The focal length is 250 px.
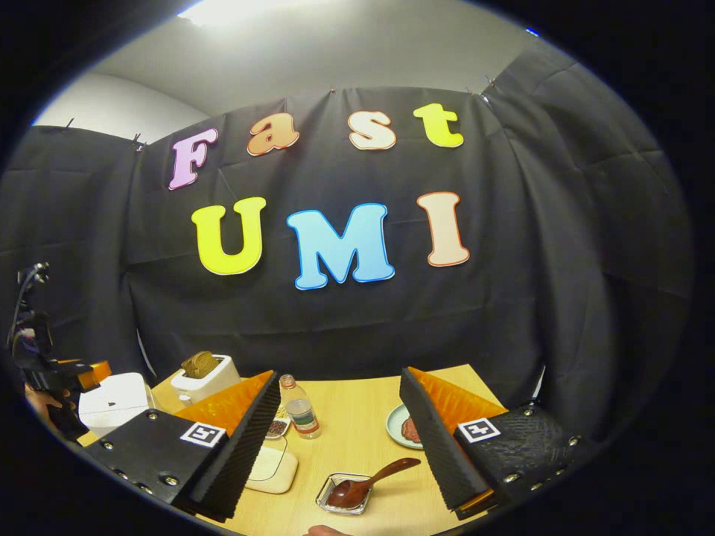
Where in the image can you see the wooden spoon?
(360,489)

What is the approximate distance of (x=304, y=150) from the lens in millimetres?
758

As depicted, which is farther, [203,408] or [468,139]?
[468,139]

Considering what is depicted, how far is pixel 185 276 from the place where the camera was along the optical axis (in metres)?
0.744

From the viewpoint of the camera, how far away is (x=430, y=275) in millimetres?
752

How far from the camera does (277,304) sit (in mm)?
753

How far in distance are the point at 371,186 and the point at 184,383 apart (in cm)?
84.9

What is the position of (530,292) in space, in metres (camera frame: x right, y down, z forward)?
(0.648, 0.099, 0.714)

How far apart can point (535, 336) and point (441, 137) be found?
3.040 feet

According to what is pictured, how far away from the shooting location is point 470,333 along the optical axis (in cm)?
74.7

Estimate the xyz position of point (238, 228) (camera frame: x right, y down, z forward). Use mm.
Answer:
(-410, -160, 749)

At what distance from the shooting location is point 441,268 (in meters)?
0.752

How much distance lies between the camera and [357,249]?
0.756 m

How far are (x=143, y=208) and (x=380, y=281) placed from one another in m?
1.051

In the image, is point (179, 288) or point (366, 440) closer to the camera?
point (366, 440)

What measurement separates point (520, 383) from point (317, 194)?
1123 millimetres

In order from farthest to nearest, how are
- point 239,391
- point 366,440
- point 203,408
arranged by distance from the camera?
point 366,440 > point 239,391 > point 203,408

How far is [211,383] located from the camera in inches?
16.70
